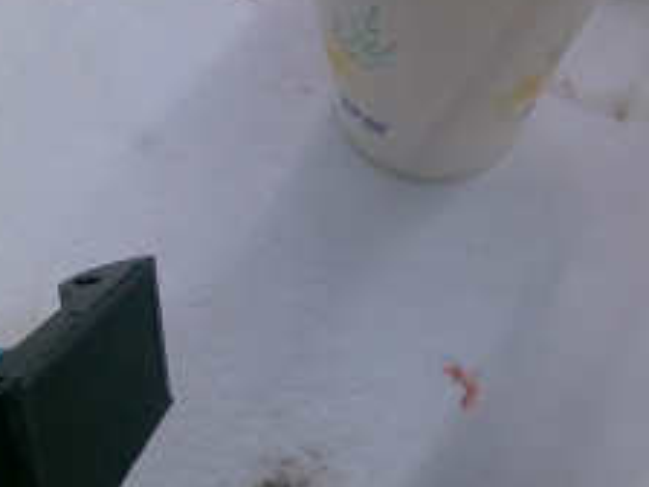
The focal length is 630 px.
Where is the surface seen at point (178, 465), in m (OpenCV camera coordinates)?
(-0.033, 0.050, 0.140)

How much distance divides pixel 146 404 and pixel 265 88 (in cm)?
11.4

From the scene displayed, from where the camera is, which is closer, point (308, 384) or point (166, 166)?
point (308, 384)

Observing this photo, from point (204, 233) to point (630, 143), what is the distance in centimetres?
11.9

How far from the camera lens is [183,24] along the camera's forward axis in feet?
0.648

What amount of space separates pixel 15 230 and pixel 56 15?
0.073 m

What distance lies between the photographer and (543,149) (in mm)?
172

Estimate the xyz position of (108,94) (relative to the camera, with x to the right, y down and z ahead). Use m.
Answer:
(-0.061, -0.042, 0.187)

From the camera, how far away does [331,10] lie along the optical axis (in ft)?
0.439

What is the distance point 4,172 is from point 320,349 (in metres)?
0.100

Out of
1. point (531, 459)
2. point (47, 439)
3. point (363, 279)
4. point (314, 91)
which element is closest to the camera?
point (47, 439)

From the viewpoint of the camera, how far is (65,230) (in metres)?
0.168

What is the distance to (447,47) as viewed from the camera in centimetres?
12.3

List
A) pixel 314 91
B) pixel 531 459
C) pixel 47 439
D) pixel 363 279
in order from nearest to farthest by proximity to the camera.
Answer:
pixel 47 439
pixel 531 459
pixel 363 279
pixel 314 91

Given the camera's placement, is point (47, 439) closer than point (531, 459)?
Yes

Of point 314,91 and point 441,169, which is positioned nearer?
point 441,169

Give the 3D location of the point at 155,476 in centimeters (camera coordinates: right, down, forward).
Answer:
(-3.8, 5.2, 13.9)

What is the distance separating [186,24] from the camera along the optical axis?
0.648 feet

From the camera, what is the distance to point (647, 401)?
140 millimetres

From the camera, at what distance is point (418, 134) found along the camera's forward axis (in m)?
0.152

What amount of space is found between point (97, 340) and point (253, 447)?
2.73 inches

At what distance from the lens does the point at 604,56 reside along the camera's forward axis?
0.185m

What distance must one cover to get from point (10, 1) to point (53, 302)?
10.5 centimetres
